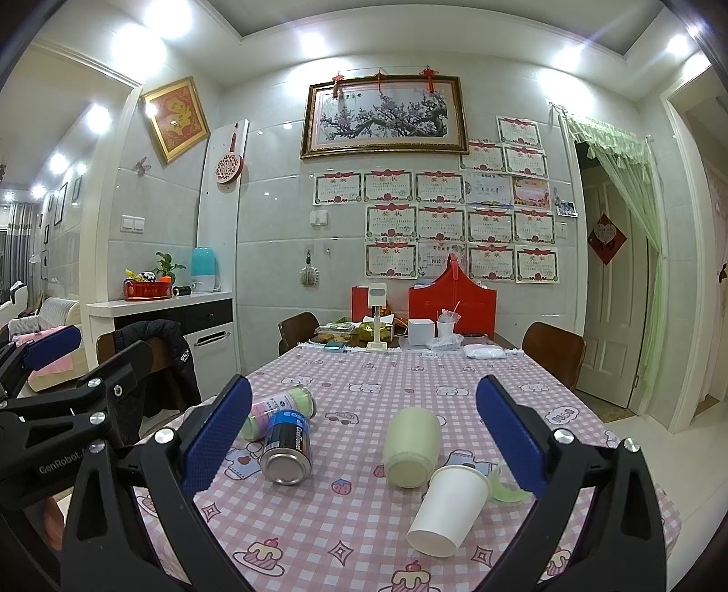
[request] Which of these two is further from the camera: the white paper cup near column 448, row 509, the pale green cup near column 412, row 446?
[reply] the pale green cup
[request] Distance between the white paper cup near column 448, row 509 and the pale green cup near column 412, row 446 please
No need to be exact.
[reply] 11 cm
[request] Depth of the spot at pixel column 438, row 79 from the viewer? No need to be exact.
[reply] 131 cm
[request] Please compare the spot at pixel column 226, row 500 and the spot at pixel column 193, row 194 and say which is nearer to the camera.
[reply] the spot at pixel column 226, row 500
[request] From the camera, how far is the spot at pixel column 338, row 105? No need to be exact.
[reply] 145 cm
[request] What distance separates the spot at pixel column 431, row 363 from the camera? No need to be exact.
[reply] 83 cm
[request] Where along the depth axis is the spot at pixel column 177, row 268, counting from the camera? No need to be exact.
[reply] 144 cm
